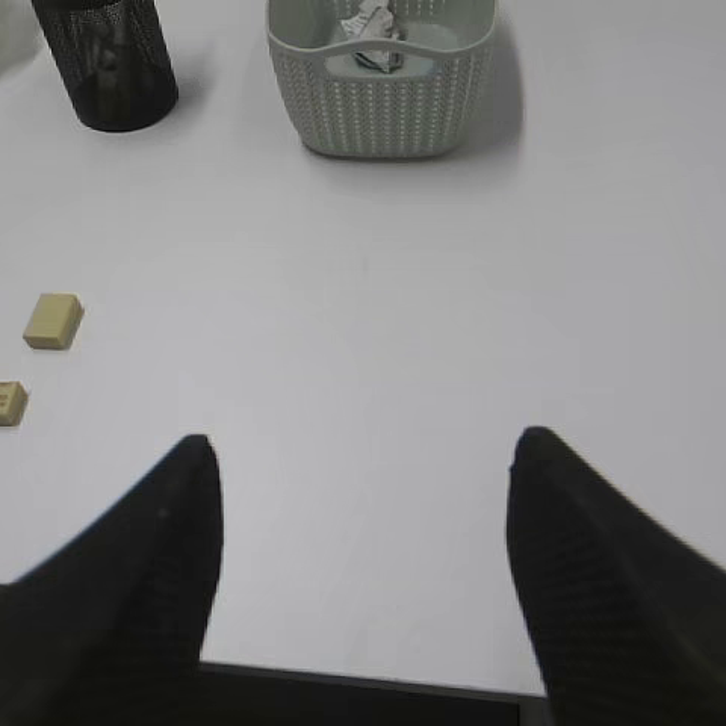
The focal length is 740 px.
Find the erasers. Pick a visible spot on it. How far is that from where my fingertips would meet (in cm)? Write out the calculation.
Where the fingertips would meet: pixel (368, 491), depth ≈ 12.1 cm
Erasers: pixel (52, 321), depth ≈ 42.1 cm
Forward = object depth - fingertip depth = 42.1 - 12.1 = 30.0 cm
Right of the fingertips ≈ -18.1 cm
Down from the fingertips ≈ -3.3 cm
Total distance = √(forward² + right² + down²) = √(30.0² + (-18.1)² + (-3.3)²) = 35.2 cm
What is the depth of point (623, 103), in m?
0.541
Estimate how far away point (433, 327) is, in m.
0.425
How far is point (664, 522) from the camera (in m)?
0.352
